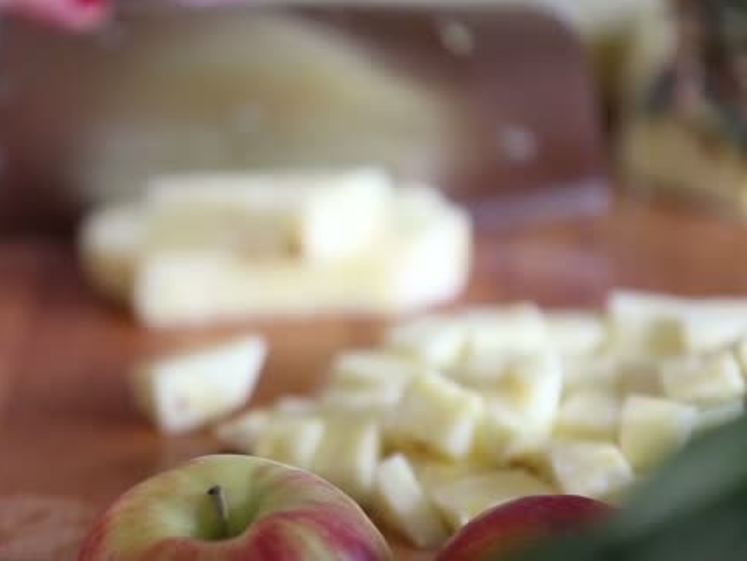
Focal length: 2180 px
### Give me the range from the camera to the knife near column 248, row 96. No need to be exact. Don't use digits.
fifty-eight centimetres

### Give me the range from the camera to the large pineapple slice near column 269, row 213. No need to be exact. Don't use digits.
fifty-four centimetres

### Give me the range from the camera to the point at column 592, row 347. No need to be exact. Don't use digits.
fifty centimetres

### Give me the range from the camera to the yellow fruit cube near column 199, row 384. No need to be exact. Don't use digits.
forty-nine centimetres

